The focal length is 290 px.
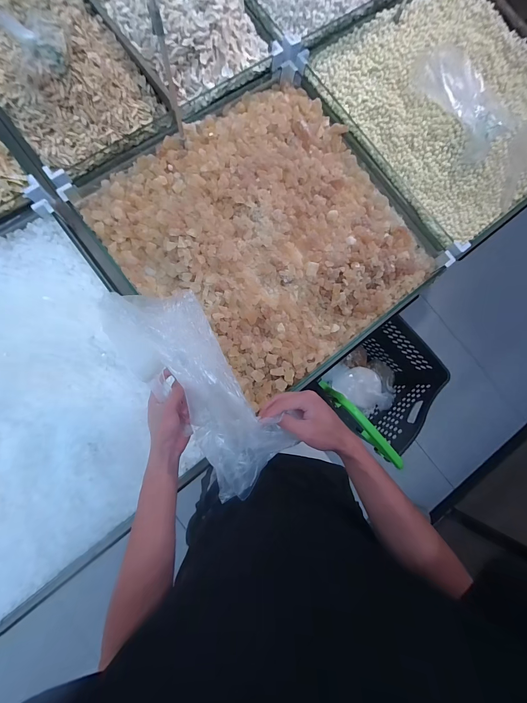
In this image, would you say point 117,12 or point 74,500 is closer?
point 74,500

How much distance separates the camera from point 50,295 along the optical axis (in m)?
0.648

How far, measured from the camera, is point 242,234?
29.41 inches

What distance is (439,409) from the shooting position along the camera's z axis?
5.183 ft

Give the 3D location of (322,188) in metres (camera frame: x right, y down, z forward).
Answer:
(0.168, -0.466, 0.817)

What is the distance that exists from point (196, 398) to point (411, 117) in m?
1.021

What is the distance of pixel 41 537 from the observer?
23.77 inches

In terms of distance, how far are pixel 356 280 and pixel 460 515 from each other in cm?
138.2

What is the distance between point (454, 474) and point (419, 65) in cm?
171.6

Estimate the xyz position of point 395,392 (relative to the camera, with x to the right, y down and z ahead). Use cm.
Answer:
(58.5, 18.4, 126.9)

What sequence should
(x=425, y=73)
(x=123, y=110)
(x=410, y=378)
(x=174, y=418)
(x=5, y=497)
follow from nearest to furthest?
(x=174, y=418) → (x=5, y=497) → (x=123, y=110) → (x=425, y=73) → (x=410, y=378)

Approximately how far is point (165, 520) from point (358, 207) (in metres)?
0.901

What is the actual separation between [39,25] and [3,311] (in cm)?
67.0

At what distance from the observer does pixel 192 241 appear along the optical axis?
707 millimetres

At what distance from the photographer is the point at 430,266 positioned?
2.753 ft

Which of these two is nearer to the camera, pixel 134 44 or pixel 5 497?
pixel 5 497

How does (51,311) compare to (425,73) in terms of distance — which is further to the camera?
(425,73)

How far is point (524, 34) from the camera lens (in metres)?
0.949

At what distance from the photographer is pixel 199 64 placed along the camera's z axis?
2.592ft

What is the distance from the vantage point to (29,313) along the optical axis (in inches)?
24.57

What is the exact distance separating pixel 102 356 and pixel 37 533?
1.283 feet

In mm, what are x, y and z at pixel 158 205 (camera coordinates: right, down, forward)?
(-274, -381, 744)

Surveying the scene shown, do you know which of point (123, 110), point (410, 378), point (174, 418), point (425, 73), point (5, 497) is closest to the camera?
point (174, 418)
